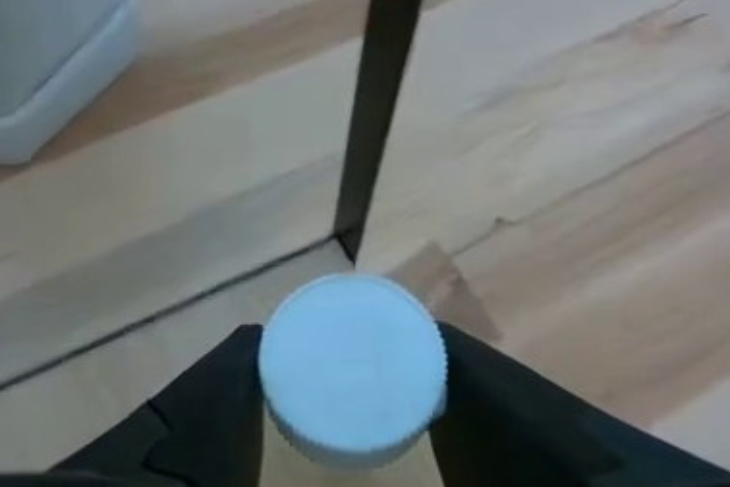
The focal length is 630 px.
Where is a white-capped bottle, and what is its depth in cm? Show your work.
Position in the image: (352, 370)
Endpoints: (352, 273), (352, 466)
Apparent size = 466 - 273 = 193 px
Physical size ~ 2.8 cm
Depth = focal length * physical size / apparent size = 630 * 2.8 / 193 = 9.1 cm
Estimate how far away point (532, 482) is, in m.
0.068
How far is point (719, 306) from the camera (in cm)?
20.9
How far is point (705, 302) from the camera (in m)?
0.210
